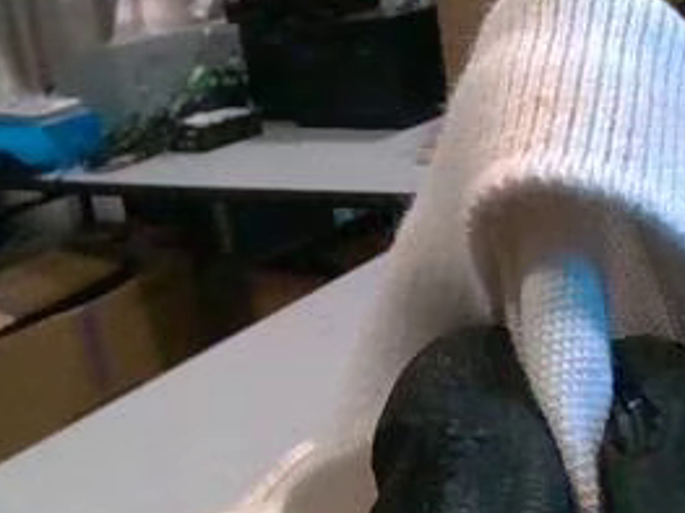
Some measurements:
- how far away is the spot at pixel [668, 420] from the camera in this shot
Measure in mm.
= 72
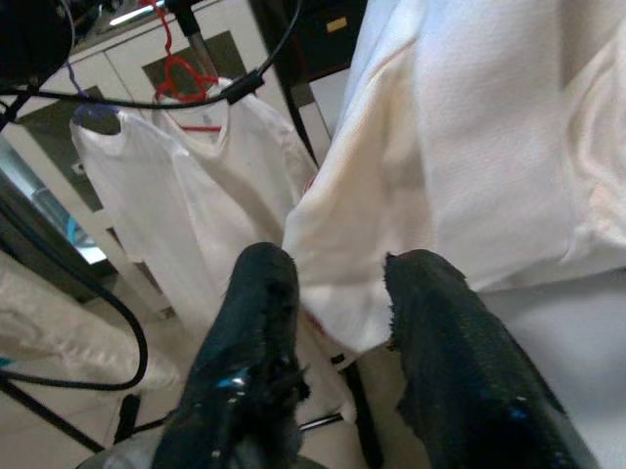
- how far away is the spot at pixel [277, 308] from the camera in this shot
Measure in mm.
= 72
